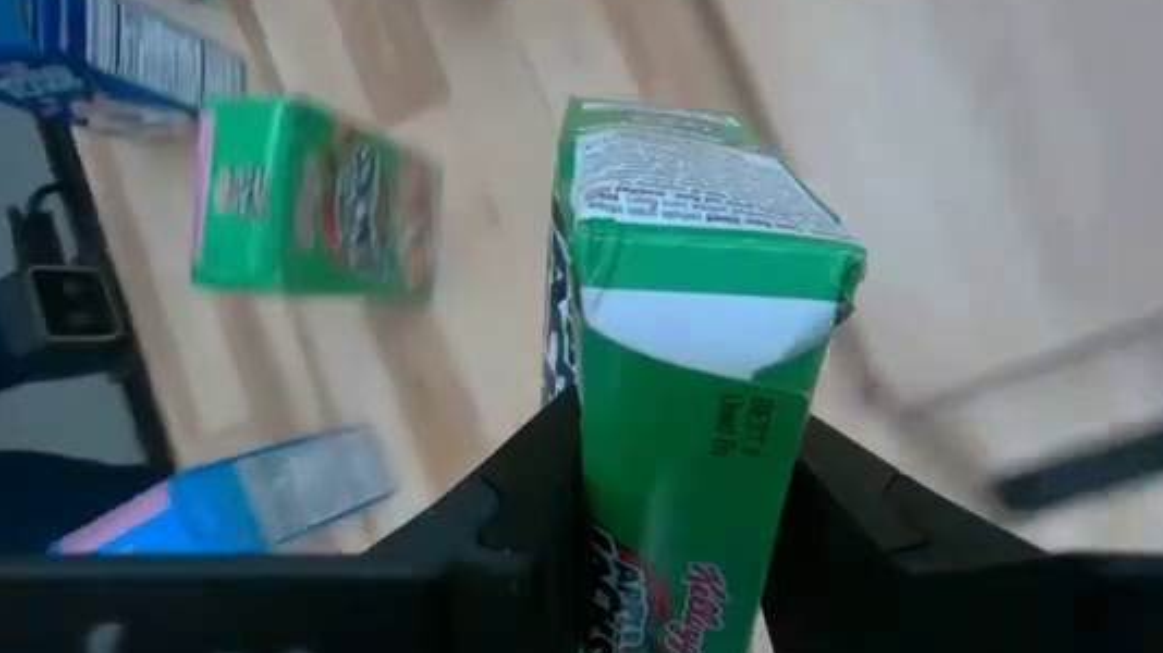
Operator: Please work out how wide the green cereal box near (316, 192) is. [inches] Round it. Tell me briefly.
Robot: Maybe 3in.
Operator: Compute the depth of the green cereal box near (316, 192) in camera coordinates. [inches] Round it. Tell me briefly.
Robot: It's about 11in away.
